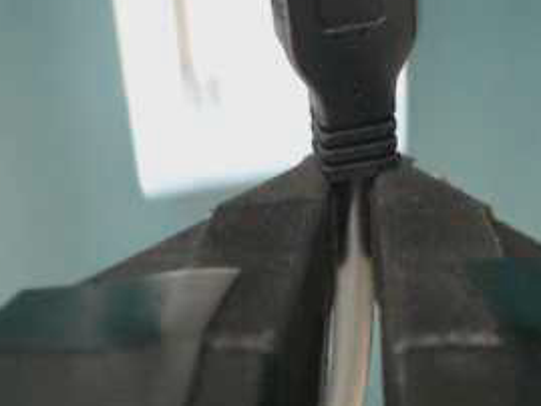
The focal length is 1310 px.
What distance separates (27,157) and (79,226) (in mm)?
24

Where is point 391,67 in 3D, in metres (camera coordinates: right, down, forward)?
(0.014, -0.016, 0.153)

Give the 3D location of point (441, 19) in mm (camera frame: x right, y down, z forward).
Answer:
(40, -43, 305)

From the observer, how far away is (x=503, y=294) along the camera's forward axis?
0.319 ft

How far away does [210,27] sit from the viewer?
291 millimetres

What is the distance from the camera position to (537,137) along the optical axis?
0.33m

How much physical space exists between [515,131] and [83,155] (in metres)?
0.11

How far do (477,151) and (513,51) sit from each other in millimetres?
30

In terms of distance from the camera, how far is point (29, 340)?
3.33 inches

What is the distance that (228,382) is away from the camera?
8.0cm

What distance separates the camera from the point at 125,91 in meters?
0.30

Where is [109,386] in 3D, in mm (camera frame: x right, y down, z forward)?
(-9, 11, 78)

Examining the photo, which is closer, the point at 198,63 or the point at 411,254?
the point at 411,254

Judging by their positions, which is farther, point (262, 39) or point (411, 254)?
point (262, 39)

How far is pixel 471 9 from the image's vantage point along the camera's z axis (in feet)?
1.00

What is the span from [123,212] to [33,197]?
0.02 meters

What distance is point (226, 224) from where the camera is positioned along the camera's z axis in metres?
0.12

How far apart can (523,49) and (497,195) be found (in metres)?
0.04

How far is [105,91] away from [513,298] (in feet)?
0.70

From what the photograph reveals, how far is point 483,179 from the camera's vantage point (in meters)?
0.34
